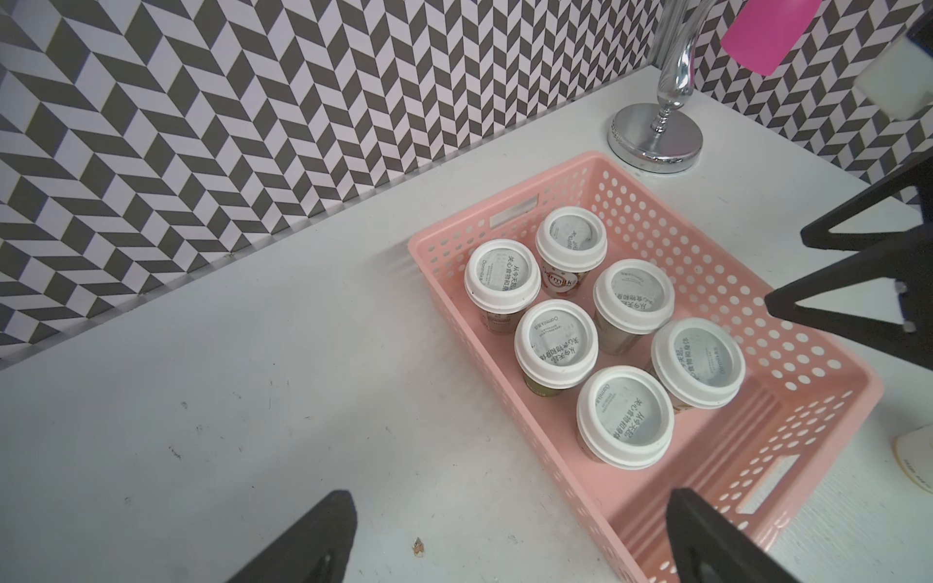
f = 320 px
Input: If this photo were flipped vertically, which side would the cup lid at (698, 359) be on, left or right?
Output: Right.
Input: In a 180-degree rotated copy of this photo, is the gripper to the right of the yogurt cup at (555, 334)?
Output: Yes.
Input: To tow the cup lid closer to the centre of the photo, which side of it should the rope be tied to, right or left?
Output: Left.
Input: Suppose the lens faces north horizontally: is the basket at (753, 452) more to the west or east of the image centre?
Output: East.
